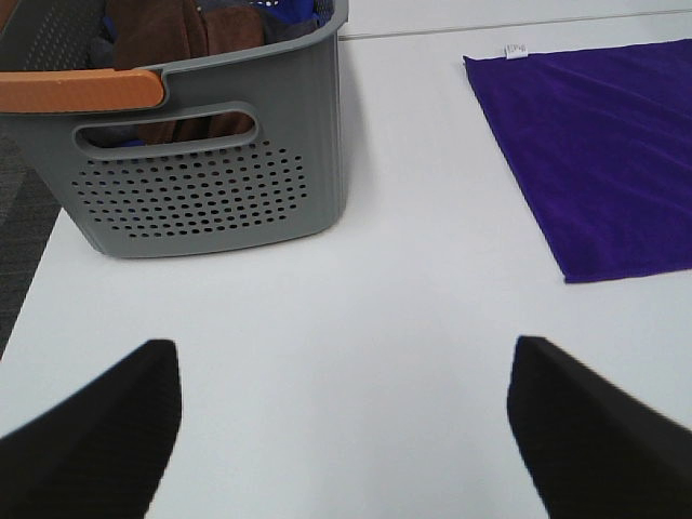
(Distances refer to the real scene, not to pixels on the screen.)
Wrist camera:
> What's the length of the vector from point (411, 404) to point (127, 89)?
0.275 m
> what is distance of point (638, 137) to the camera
0.535 m
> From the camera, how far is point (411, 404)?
0.372 m
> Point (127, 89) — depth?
0.319 m
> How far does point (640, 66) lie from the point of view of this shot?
0.609 m
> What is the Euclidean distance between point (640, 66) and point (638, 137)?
0.128 m
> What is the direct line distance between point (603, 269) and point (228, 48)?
0.379 m
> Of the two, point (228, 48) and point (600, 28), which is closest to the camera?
Point (228, 48)
